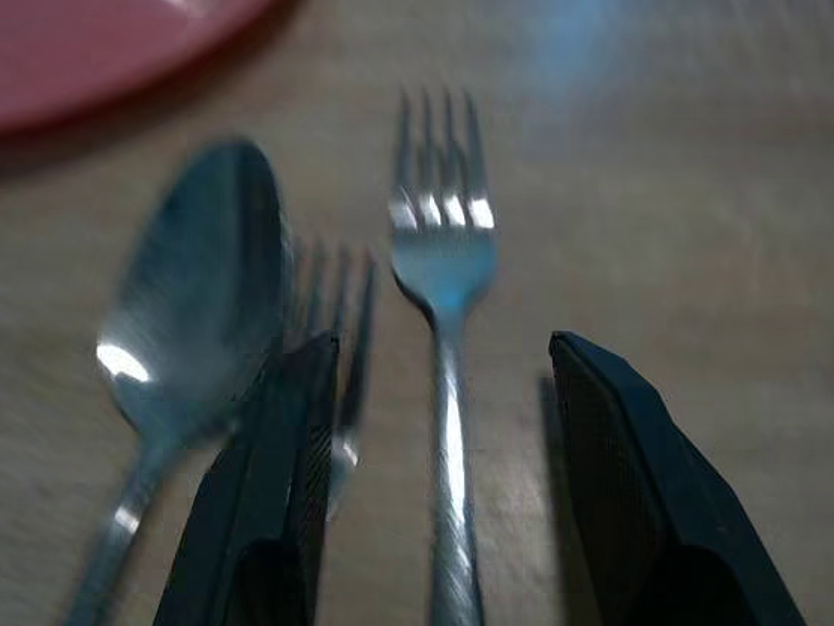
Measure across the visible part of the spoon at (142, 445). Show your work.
Real size ≈ 9.0 cm
Edge pixels: (70, 608), (269, 161)
Apparent size = √((269 - 70)² + (608 - 161)²) = 489 px
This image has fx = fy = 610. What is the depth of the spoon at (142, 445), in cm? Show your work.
Depth = focal length × real size / apparent size = 610 × 9.0 / 489 = 11.2 cm
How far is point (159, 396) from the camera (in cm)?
10.8
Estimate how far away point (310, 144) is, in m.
0.151
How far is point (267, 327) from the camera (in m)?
0.114
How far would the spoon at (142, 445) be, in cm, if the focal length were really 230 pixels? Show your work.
Depth = focal length × real size / apparent size = 230 × 9.0 / 489 = 4.2 cm
